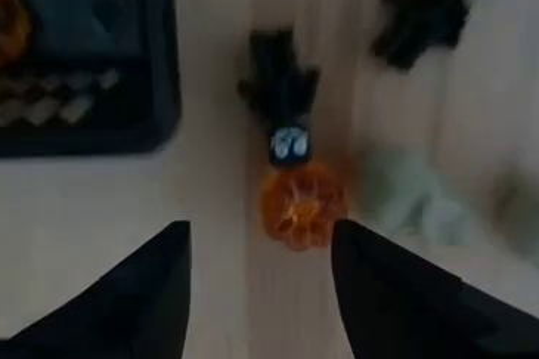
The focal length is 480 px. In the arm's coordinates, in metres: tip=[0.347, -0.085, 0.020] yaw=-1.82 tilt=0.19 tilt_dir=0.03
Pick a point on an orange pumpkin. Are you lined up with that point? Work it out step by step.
Orange pumpkin: pixel (299, 203)
Spot straight below the gripper: (256, 214)
Offset right in the picture ≈ 0.011 m
Offset up in the picture ≈ 0.004 m
Picture right, in the arm's axes = (cos(yaw), sin(yaw)) = (cos(-1.82), sin(-1.82)) = (-0.247, -0.969)
Picture up, in the arm's axes = (-sin(yaw), cos(yaw)) = (0.969, -0.247)
Move = offset right × picture right + offset up × picture up = 0.011 × (-0.247, -0.969) + 0.004 × (0.969, -0.247) = (0.001, -0.012) m
Goal = tip + move = (0.347, -0.085) + (0.001, -0.012) = (0.348, -0.097) m
Length of the move = √(0.001² + (-0.012)²) = 0.012 m
Lined up (within 0.02 m)? 0.012 < 0.02, so yes
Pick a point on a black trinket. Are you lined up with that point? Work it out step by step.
Black trinket: pixel (282, 86)
Spot straight below the gripper: (256, 214)
Offset right in the picture ≈ 0.006 m
Offset up in the picture ≈ 0.034 m
Picture right, in the arm's axes = (cos(yaw), sin(yaw)) = (cos(-1.82), sin(-1.82)) = (-0.247, -0.969)
Picture up, in the arm's axes = (-sin(yaw), cos(yaw)) = (0.969, -0.247)
Move = offset right × picture right + offset up × picture up = 0.006 × (-0.247, -0.969) + 0.034 × (0.969, -0.247) = (0.031, -0.014) m
Goal = tip + move = (0.347, -0.085) + (0.031, -0.014) = (0.378, -0.099) m
Length of the move = √(0.031² + (-0.014)²) = 0.034 m
Lined up (within 0.02 m)? 0.034 ≥ 0.02, so no
